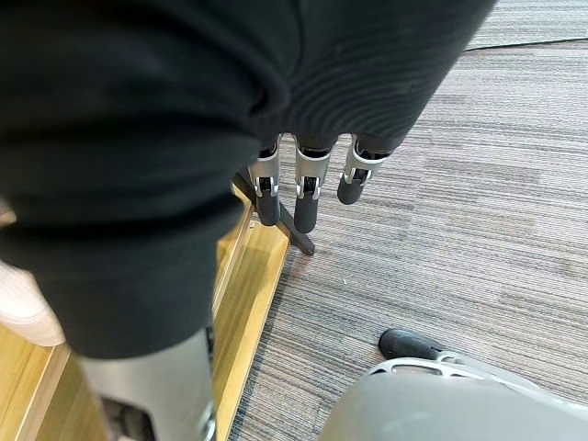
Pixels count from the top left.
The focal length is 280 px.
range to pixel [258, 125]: 6.5 cm.
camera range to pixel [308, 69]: 5.3 cm.
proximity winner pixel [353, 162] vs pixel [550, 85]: Pixel [353, 162].
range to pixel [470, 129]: 56.9 cm.
